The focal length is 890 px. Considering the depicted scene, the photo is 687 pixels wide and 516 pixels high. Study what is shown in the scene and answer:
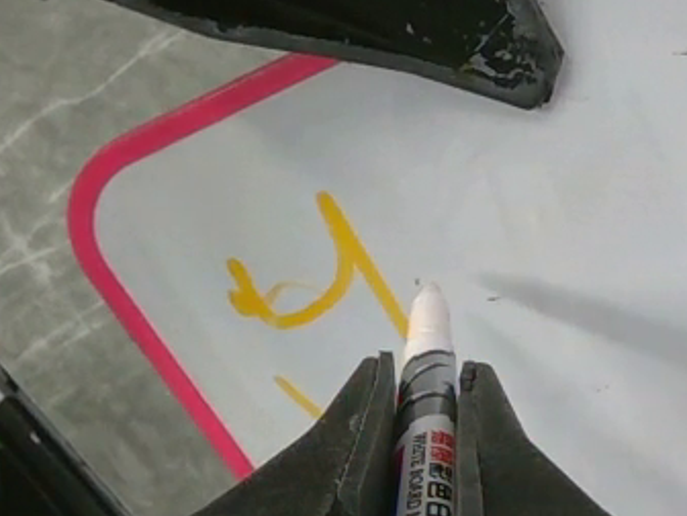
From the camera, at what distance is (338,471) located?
9.6 centimetres

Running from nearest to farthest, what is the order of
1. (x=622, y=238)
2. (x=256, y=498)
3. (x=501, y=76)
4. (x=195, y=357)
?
1. (x=256, y=498)
2. (x=501, y=76)
3. (x=622, y=238)
4. (x=195, y=357)

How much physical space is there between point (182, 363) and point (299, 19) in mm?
99

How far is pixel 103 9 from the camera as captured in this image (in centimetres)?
47.5

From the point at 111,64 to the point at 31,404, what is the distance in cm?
17.3

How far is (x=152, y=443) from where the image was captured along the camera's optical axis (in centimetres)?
42.3

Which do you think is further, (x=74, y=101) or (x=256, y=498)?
(x=74, y=101)

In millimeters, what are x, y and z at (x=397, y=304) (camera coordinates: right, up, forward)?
(13, -11, 208)

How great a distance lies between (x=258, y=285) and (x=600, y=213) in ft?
0.267

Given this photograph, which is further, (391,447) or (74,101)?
(74,101)

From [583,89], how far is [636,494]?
0.111 metres

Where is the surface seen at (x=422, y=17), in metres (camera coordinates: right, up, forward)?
(0.015, 0.045, 0.166)

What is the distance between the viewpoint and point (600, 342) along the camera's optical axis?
209 millimetres

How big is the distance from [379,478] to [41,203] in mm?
403

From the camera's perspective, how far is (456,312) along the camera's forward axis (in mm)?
205

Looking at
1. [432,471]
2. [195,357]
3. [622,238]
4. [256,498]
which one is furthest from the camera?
[195,357]

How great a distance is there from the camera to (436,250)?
0.655 ft

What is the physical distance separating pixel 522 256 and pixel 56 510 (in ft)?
1.016

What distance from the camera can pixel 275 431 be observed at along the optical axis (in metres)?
0.232

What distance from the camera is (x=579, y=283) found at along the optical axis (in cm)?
20.4

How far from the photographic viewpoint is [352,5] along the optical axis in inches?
6.46

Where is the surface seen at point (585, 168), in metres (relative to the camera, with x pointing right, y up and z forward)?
(0.054, 0.020, 0.191)

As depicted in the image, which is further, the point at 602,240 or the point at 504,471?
the point at 602,240
